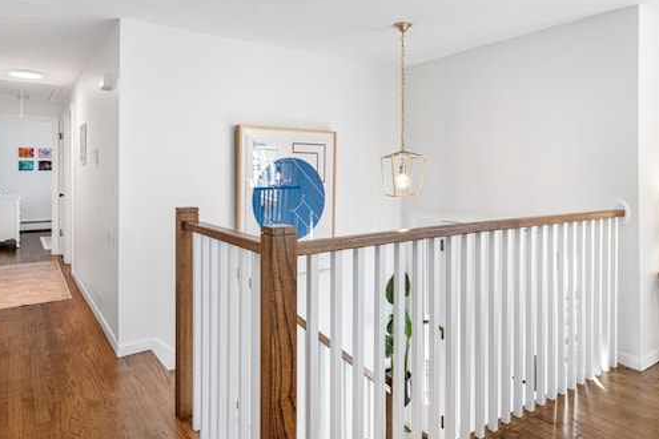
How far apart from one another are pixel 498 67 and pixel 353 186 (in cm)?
165

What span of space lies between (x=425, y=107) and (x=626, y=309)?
2411mm

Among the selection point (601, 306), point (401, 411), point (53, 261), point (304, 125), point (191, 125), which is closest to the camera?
point (401, 411)

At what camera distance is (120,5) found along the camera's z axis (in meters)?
2.91

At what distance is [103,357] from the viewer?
10.6ft

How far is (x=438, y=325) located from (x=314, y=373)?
66cm

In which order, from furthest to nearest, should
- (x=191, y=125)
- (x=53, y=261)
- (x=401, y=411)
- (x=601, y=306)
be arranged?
(x=53, y=261)
(x=191, y=125)
(x=601, y=306)
(x=401, y=411)

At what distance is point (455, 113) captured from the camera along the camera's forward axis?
4200 millimetres

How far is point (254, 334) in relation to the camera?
1.63 m

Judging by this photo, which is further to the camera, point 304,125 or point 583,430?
point 304,125

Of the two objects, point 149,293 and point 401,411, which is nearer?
point 401,411

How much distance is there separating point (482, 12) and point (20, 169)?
999 cm

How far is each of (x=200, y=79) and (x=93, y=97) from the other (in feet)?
3.94

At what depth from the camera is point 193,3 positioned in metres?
2.89

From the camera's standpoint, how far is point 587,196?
3.26m

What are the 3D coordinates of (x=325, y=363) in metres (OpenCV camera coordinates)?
(-0.03, 1.02, 3.33)

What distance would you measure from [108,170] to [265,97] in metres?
1.36

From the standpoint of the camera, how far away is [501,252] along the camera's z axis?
2311 millimetres

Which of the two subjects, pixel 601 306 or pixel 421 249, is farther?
pixel 601 306

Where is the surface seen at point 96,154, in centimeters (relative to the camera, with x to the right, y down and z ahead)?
(-199, -55, 399)

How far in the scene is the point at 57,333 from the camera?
12.1 feet

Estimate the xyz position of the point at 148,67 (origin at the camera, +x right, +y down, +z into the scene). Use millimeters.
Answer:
(-1276, -1075, 3285)

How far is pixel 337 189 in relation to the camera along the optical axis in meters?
4.42
